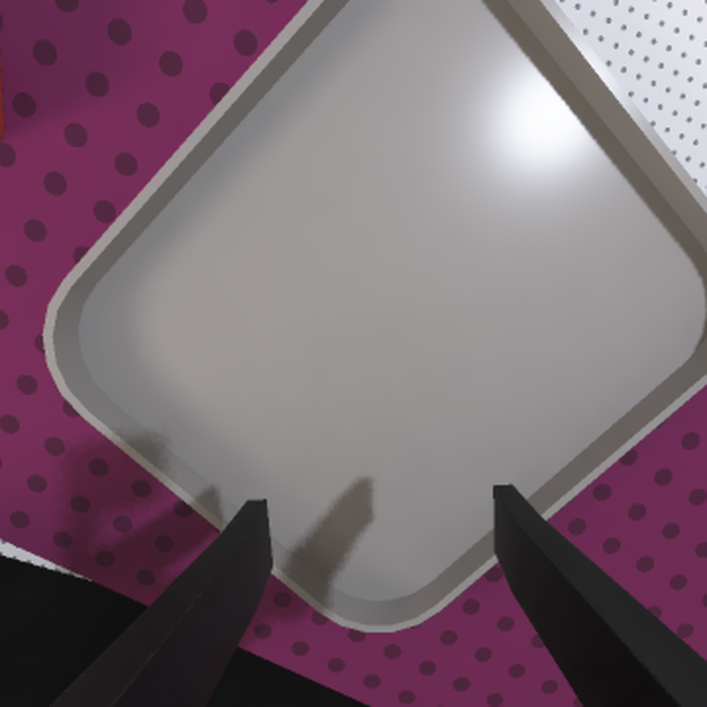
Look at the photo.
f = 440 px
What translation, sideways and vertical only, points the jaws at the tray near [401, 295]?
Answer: 11mm to the right, then 72mm up
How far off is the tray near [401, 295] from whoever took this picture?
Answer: approximately 235mm
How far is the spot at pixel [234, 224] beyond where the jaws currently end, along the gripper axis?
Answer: approximately 100mm
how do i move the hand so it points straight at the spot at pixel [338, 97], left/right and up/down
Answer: 20mm to the left, then 168mm up
